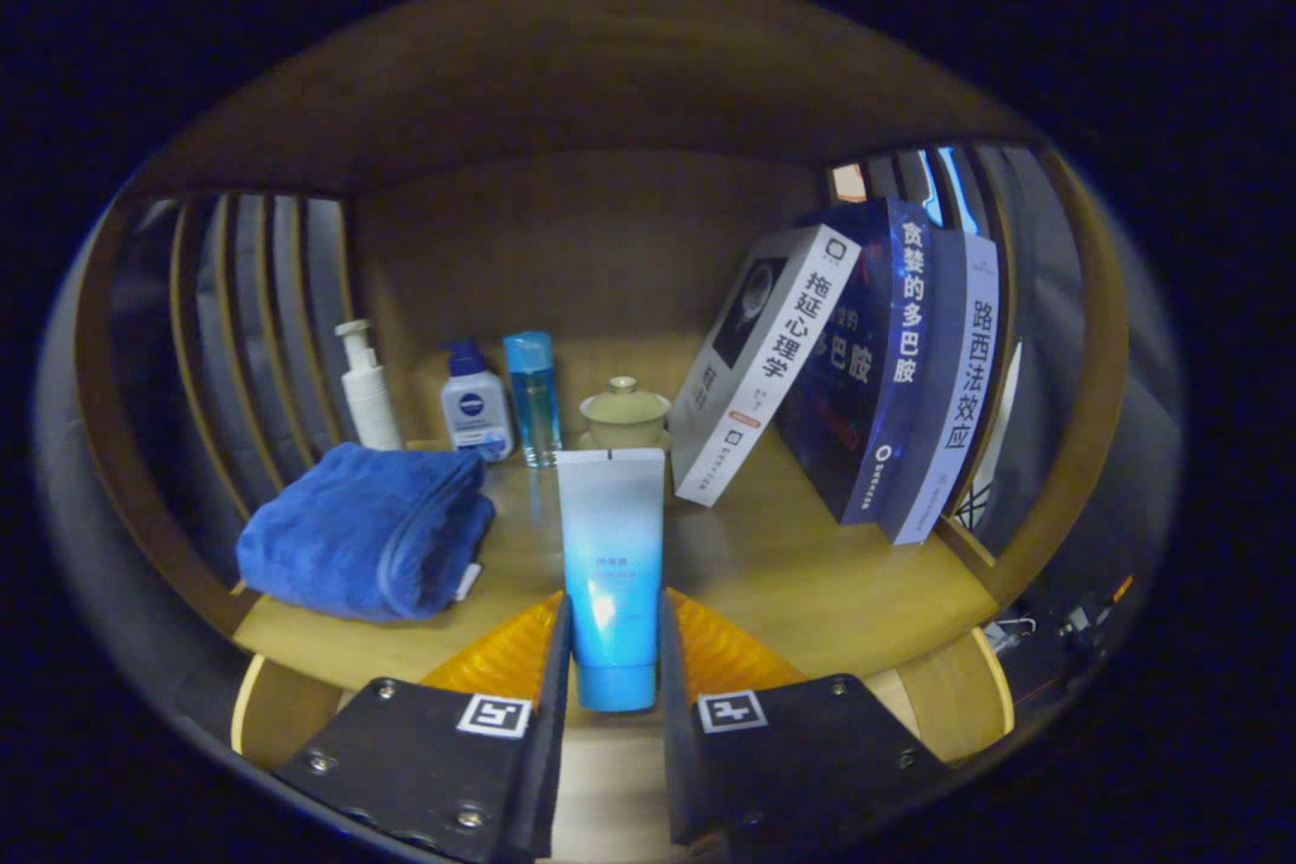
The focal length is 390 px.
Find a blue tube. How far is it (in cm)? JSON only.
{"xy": [610, 564], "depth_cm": 13.5}
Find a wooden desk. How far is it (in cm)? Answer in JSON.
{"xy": [823, 587], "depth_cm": 21.0}
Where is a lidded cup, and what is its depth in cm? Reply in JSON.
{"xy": [624, 415], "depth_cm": 33.0}
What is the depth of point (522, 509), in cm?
31.1
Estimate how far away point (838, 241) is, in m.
0.19
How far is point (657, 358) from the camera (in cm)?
41.1
